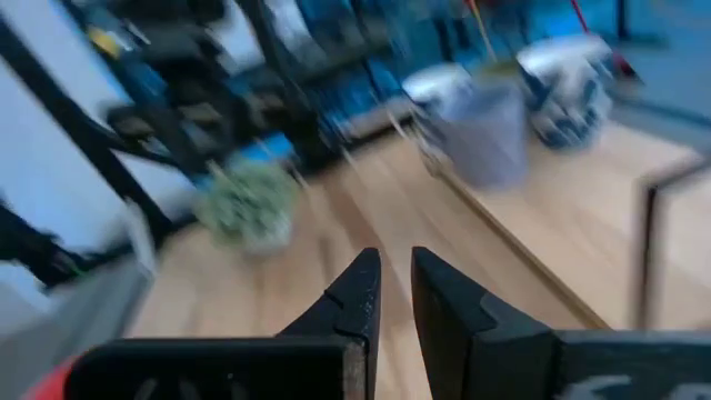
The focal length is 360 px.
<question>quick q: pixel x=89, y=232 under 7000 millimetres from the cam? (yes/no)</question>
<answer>Yes</answer>
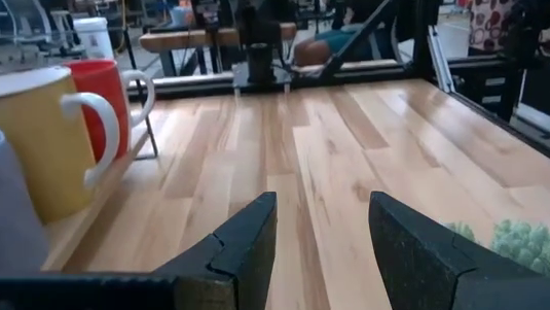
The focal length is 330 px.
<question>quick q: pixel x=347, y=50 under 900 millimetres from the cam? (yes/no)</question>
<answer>Yes</answer>
